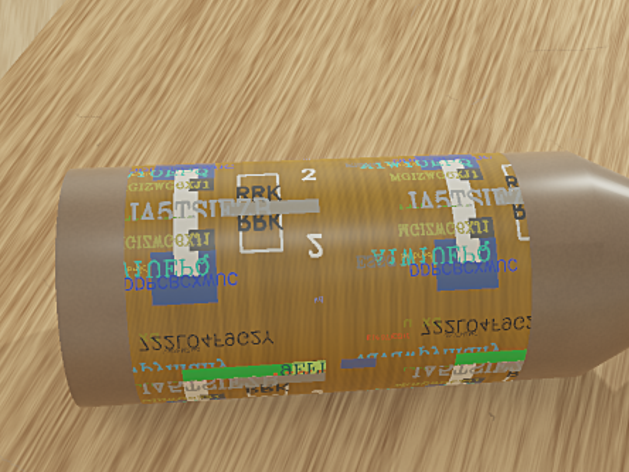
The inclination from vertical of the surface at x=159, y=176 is 67 degrees.
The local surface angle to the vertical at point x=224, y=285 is 50 degrees.
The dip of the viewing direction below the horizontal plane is 51 degrees.
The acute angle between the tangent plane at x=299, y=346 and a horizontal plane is 71 degrees.
